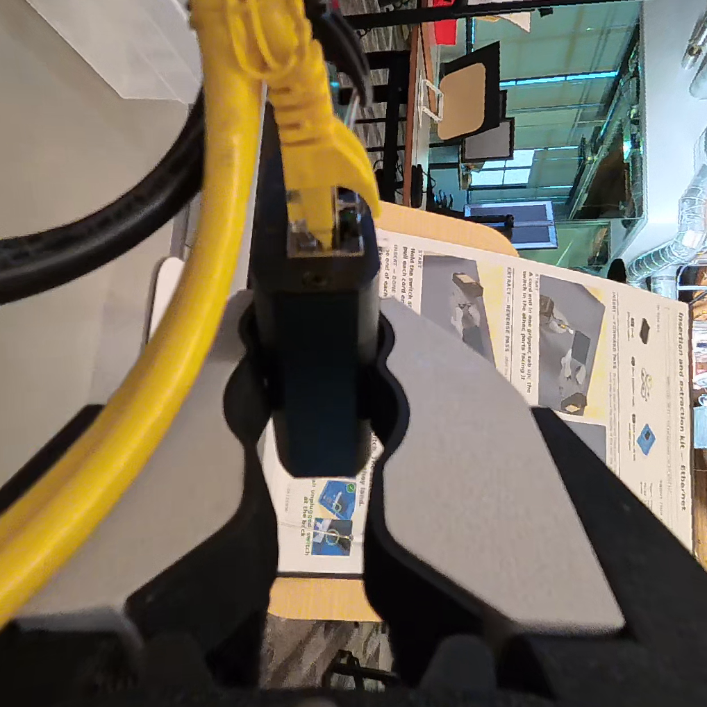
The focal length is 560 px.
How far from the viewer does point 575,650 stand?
61mm

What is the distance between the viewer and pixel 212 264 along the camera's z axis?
2.84 inches

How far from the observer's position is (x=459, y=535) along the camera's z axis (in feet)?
0.238

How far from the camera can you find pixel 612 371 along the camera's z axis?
551 millimetres

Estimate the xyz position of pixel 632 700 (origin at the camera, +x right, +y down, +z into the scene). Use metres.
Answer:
(0.027, 0.034, 0.057)

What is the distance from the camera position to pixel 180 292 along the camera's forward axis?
72 mm

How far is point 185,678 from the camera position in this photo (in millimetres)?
55

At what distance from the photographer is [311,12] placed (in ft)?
0.274

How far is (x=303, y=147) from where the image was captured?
8.3 cm

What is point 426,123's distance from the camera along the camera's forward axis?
2.848 m
